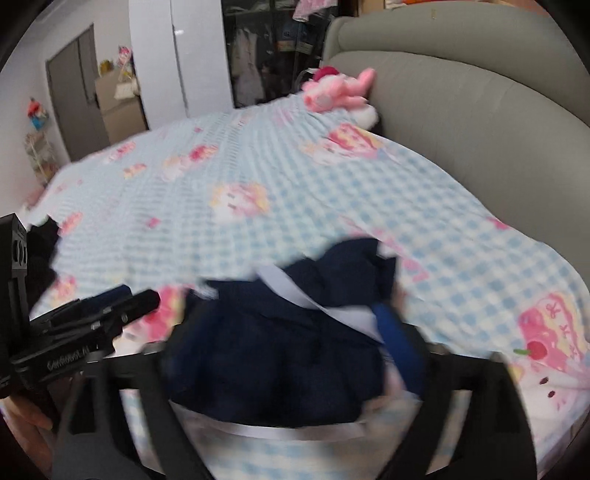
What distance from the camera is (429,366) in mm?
65

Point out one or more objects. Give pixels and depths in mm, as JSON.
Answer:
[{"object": "grey padded headboard", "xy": [461, 122], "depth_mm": 318}, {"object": "dark open wardrobe", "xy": [266, 52], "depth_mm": 1267}, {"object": "pink plush toy", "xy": [339, 92], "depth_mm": 511}]

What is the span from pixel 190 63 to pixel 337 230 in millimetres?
1757

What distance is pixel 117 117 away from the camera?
52.42 inches

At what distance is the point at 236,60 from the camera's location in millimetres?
1273

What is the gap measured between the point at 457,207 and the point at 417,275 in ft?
0.48

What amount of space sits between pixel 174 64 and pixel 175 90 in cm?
22.7

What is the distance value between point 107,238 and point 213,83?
4.939 ft

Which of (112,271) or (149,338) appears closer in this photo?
(149,338)

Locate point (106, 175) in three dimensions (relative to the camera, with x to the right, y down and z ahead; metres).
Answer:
(-0.791, -0.280, 0.689)

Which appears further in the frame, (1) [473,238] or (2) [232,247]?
(2) [232,247]

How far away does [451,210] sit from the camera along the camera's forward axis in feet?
0.92

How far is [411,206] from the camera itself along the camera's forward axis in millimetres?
305

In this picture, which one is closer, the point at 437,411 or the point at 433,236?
the point at 437,411

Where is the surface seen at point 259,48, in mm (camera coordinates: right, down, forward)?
(-254, -1442, 1236)

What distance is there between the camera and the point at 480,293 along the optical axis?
0.20 meters

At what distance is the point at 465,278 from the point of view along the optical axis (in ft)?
0.70

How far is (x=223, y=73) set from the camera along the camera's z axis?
129.4cm
